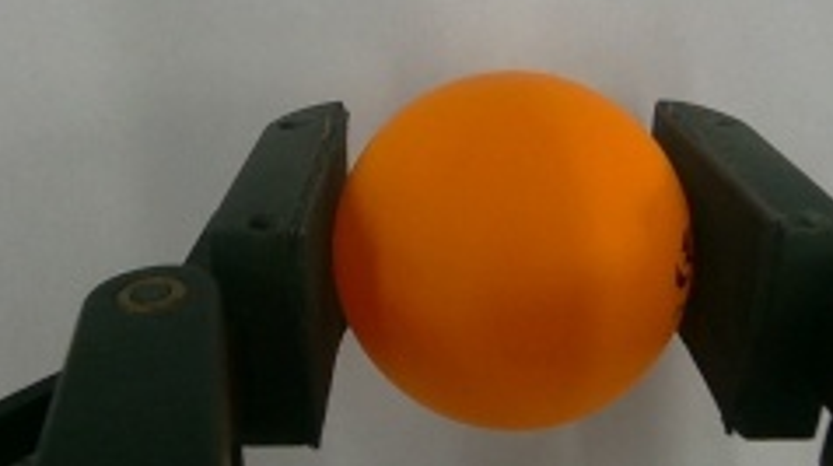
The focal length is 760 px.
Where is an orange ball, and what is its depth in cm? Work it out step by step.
Pixel: (512, 222)
Edges: (512, 75), (512, 425)
Apparent size = 425 − 75 = 350 px
Actual size ≈ 3.8 cm
Depth = focal length × actual size / apparent size = 760 × 3.8 / 350 = 8.3 cm
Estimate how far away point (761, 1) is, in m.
0.115
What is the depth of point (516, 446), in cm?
11.4
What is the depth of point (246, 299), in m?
0.071
